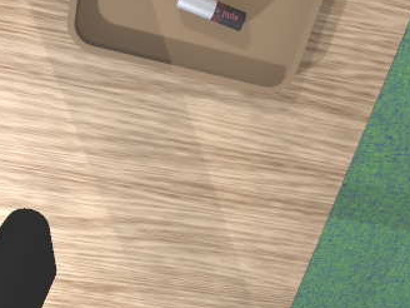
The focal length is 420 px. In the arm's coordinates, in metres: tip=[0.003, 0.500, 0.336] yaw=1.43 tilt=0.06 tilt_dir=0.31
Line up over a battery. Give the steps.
Battery: at (210, 9)
Where the gripper would land: (198, 30)
Gap right in the image ≈ 0.009 m
Gap up in the image ≈ 0.017 m
Image right, in the arm's axes = (cos(yaw), sin(yaw)) = (cos(1.43), sin(1.43)) = (0.140, 0.990)
Image up, in the arm's axes = (-sin(yaw), cos(yaw)) = (-0.990, 0.140)
Move = gap right × image right + gap up × image up = 0.009 × (0.140, 0.990) + 0.017 × (-0.990, 0.140) = (-0.016, 0.011) m
Target = tip + move = (0.003, 0.500) + (-0.016, 0.011) = (-0.013, 0.511) m
Length of the move = √((-0.016)² + 0.011²) = 0.019 m
Lined up already (within 0.02 m)? 0.019 < 0.02, so yes
